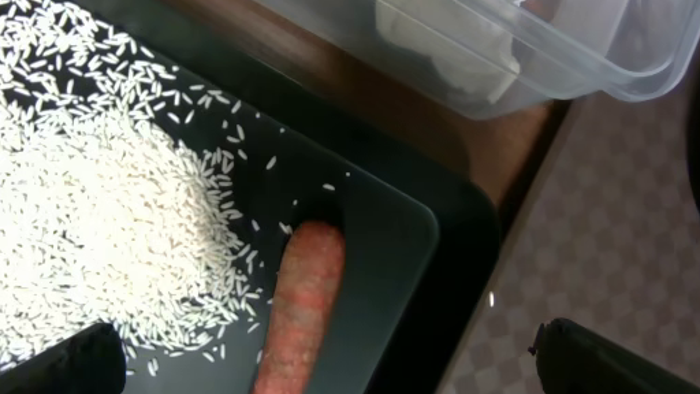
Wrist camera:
1. What's the camera's distance to point 25,345? Answer in a sentence.
In this image, the depth of point 25,345 is roughly 18.1 cm.
2. What's the camera's distance to point 358,245? Answer in a sentence.
In this image, the depth of point 358,245 is roughly 21.8 cm.
3. What's the camera's distance to point 66,260? Answer in a sentence.
In this image, the depth of point 66,260 is roughly 18.6 cm.
4. What's the camera's distance to point 55,308? Answer in a sentence.
In this image, the depth of point 55,308 is roughly 18.4 cm.
5. What's the camera's distance to point 145,134? Answer in a sentence.
In this image, the depth of point 145,134 is roughly 19.6 cm.
6. What's the camera's distance to point 14,205? Answer in a sentence.
In this image, the depth of point 14,205 is roughly 18.2 cm.
7. Where along the depth axis is point 36,378, counting from the camera? Answer in a sentence.
As far as I can tell, point 36,378 is 7.1 cm from the camera.
8. how far is it point 14,205 to point 358,245
Answer in a sentence.
The Euclidean distance from point 14,205 to point 358,245 measures 15.4 cm.
